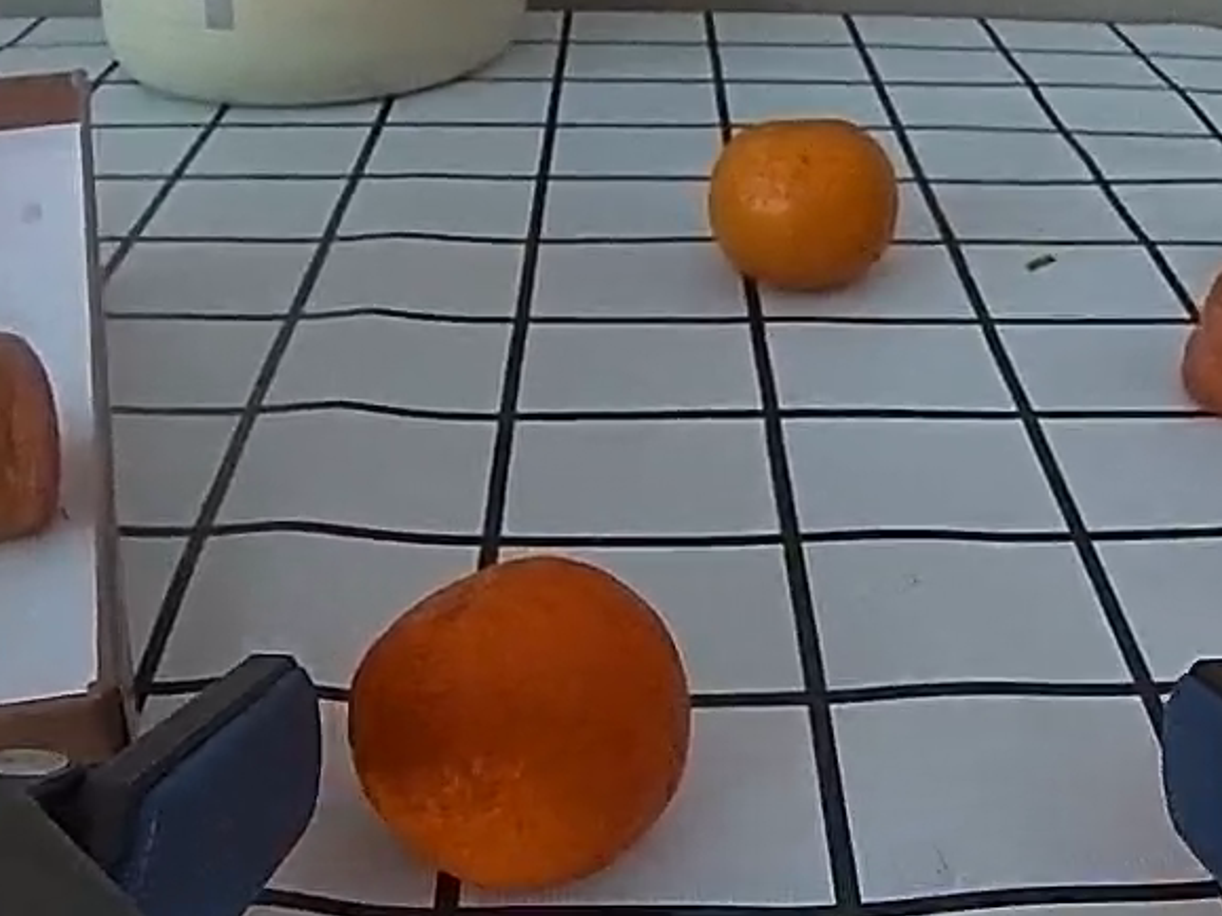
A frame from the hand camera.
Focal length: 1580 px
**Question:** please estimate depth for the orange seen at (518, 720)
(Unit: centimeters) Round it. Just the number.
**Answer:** 16

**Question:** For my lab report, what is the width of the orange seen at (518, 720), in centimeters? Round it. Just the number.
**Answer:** 4

